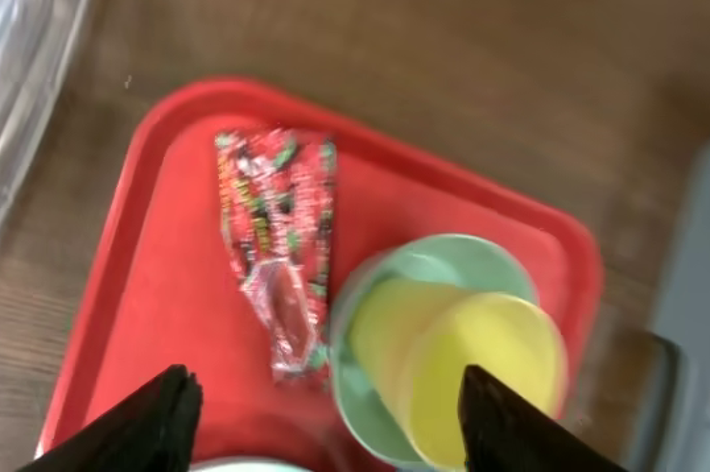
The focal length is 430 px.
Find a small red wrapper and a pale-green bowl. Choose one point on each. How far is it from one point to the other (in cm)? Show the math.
Small red wrapper: pixel (277, 248), depth: about 21.9 cm
Pale-green bowl: pixel (362, 381), depth: about 21.3 cm
Difference in the image plane: about 7.9 cm
Depth difference = 21.9 - 21.3 = 0.6 cm
Distance = sqrt(difference in the image plane^2 + depth difference^2) = sqrt(7.9^2 + 0.6^2) = 7.9 cm
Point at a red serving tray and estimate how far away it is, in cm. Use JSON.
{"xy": [119, 263], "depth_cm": 19.9}
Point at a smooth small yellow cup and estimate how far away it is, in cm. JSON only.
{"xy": [507, 338], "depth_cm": 18.1}
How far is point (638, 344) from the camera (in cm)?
33.6
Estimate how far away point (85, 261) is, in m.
0.201
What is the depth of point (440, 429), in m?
0.171
